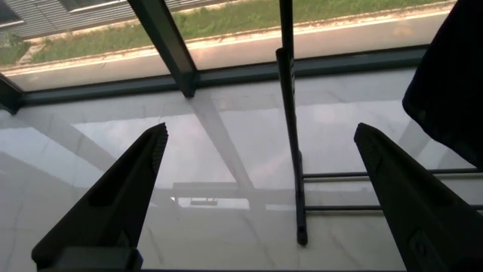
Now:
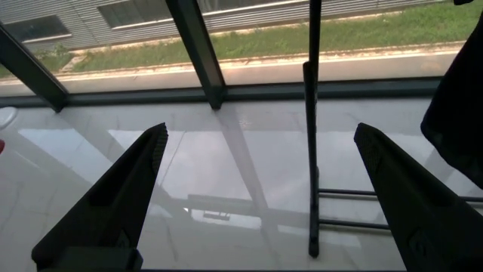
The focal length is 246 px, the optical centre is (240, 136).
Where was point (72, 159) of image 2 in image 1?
[39, 158]
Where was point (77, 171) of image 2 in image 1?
[45, 171]
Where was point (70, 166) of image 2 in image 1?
[37, 166]
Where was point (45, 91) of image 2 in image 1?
out of view
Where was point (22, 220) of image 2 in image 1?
out of view
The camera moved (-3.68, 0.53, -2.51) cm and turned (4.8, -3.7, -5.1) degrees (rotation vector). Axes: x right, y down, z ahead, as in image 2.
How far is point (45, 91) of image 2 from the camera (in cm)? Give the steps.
In image 1: out of view, so can't triangulate
Depth ≈ 129.8 cm
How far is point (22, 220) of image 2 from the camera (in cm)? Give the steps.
In image 1: out of view, so can't triangulate
Depth ≈ 97.1 cm
